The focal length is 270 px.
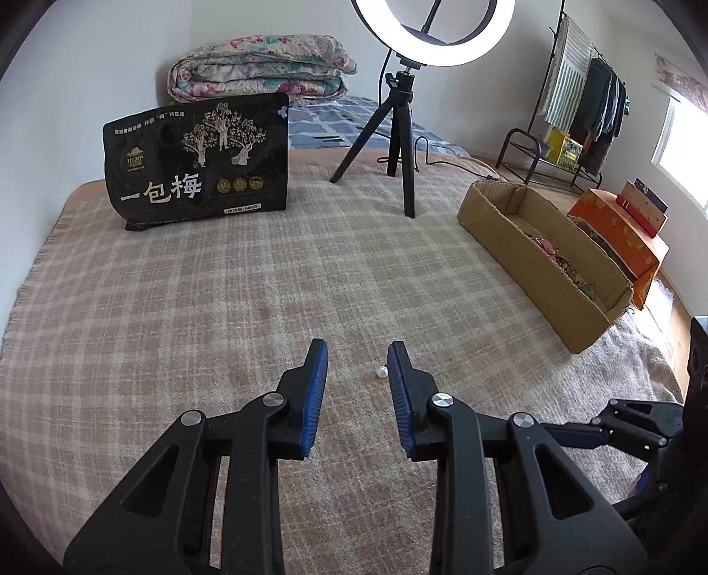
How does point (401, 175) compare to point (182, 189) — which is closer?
point (182, 189)

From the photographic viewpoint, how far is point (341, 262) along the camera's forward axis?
0.274 meters

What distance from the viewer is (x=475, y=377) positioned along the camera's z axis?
200 mm

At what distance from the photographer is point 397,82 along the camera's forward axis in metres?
0.285

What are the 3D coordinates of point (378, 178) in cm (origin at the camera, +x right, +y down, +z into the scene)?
(4.0, -17.2, 44.2)

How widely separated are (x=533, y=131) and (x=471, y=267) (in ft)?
6.996

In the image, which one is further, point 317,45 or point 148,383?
point 317,45

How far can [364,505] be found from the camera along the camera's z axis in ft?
0.412

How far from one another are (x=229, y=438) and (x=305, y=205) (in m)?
0.314

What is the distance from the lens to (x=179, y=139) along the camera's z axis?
229 mm

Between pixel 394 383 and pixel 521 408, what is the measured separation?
0.168 meters

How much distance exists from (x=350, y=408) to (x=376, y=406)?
0.061ft

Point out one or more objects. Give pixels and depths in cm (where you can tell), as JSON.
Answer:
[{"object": "orange box", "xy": [620, 230]}, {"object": "cardboard box", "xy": [531, 261], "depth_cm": 26.1}, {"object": "checked blanket", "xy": [221, 288], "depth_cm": 22.7}, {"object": "folded quilt", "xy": [261, 67], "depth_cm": 75.0}, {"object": "black snack pouch", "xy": [199, 164], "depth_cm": 25.7}, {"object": "clothes rack", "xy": [575, 97]}]

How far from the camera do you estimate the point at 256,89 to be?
2.647ft

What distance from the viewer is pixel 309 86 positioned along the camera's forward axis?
0.879 meters

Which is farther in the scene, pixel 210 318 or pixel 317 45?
pixel 317 45

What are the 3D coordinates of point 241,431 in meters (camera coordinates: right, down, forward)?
(-0.032, 0.043, 0.063)

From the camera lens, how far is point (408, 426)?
6.8cm
